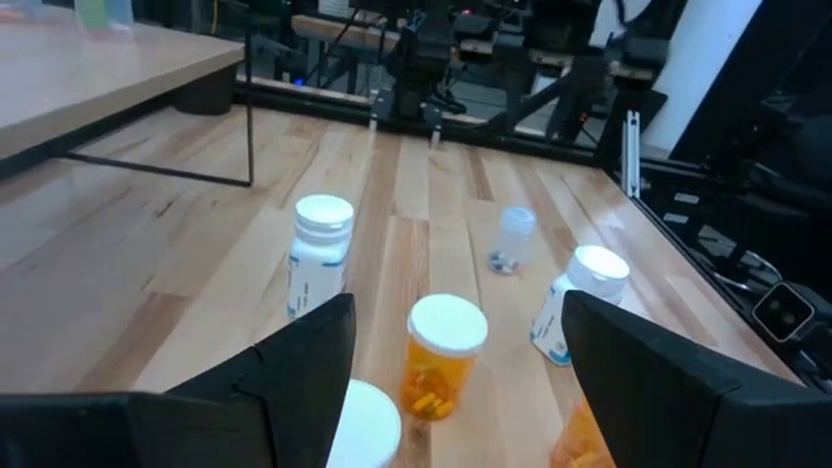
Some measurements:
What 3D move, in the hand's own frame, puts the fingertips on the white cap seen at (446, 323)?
4 mm right, 68 mm down and 107 mm forward

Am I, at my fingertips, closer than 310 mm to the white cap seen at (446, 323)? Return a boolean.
True

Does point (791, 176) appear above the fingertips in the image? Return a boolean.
True

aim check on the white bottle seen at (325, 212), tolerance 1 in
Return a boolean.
False

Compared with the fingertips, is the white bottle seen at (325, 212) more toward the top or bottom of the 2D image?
Top

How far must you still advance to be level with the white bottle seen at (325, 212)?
Approx. 171 mm

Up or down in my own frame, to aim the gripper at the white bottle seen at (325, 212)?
Down

